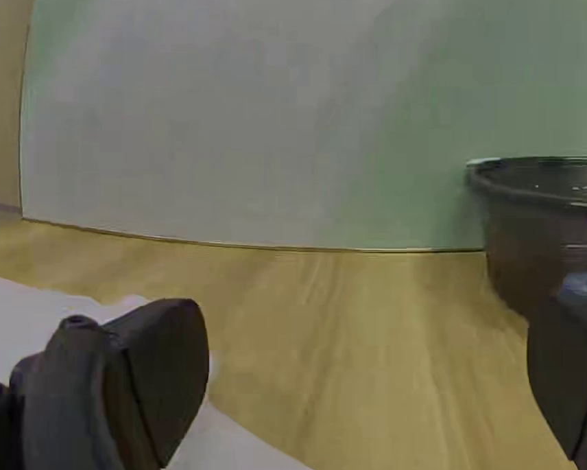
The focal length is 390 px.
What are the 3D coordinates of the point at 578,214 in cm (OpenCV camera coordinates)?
(22.9, -0.4, 26.1)

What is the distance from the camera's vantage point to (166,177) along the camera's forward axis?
0.649m

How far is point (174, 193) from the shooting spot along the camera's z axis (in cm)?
65.4

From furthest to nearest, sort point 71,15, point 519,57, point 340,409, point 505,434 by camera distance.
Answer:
point 71,15, point 519,57, point 340,409, point 505,434

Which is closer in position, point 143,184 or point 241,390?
point 241,390

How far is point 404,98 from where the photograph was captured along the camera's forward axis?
21.68 inches

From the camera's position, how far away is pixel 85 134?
0.661 meters

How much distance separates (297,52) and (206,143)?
20.8 centimetres

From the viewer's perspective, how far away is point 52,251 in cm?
58.6

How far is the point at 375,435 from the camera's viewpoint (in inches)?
10.18

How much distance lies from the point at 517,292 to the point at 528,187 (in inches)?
7.93

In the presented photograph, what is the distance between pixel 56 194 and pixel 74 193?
51mm

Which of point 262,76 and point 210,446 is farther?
point 262,76

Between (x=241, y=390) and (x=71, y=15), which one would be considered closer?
(x=241, y=390)

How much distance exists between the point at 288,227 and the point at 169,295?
230mm

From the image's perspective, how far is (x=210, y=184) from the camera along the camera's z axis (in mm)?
638

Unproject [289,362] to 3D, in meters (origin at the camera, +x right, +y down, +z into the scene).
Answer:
(-0.007, 0.118, 0.354)

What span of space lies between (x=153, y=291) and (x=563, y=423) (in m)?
0.476

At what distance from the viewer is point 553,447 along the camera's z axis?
20.7 cm

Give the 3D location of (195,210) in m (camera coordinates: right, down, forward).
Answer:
(-0.166, -0.036, 0.654)

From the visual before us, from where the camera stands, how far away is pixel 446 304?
1.436ft

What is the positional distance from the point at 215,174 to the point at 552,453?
57.6 centimetres

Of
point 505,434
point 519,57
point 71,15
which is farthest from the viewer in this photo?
point 71,15
